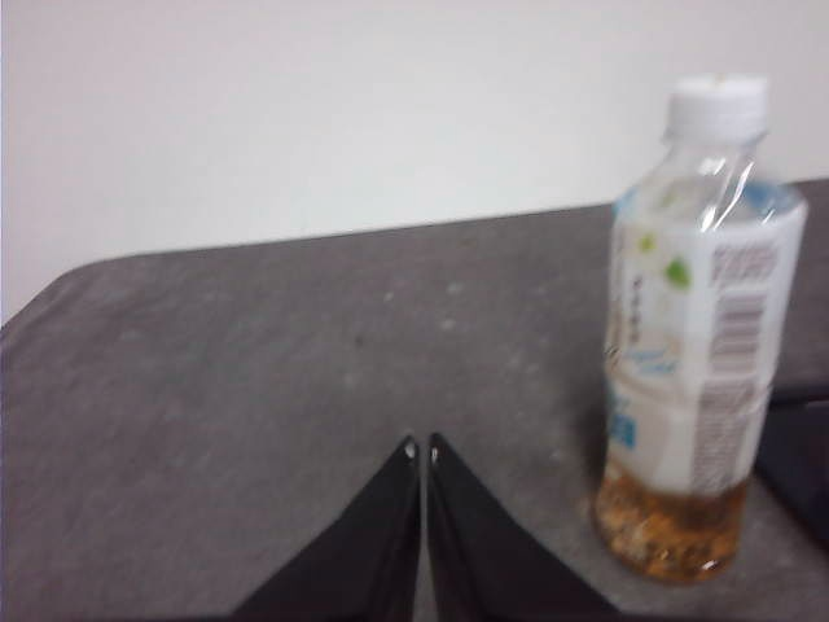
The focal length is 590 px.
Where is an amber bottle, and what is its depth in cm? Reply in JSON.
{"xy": [693, 337], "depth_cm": 21.1}
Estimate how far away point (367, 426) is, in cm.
38.3
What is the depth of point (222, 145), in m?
0.656
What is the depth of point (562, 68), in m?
0.645
